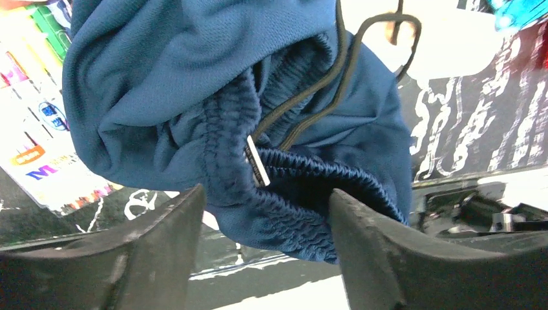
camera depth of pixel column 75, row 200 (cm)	22.8
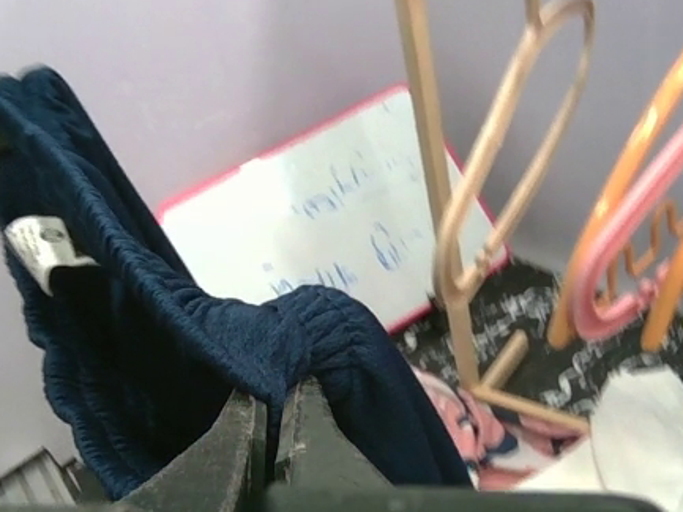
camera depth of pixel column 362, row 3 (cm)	99.8
